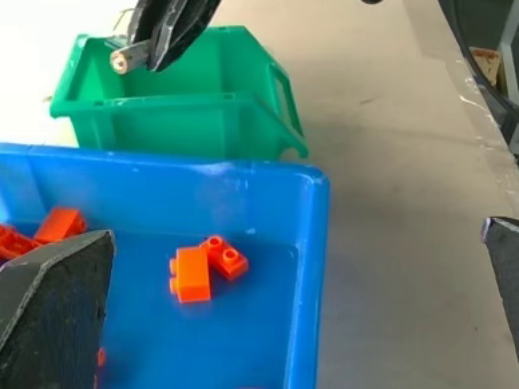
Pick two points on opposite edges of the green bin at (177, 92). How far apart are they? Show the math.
True size ≈ 17.2 cm
Endpoints: (55, 92), (292, 92)
Apparent size = 292 - 55 = 237 px
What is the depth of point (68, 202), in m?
0.335
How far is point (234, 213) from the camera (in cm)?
31.8
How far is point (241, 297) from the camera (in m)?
0.300
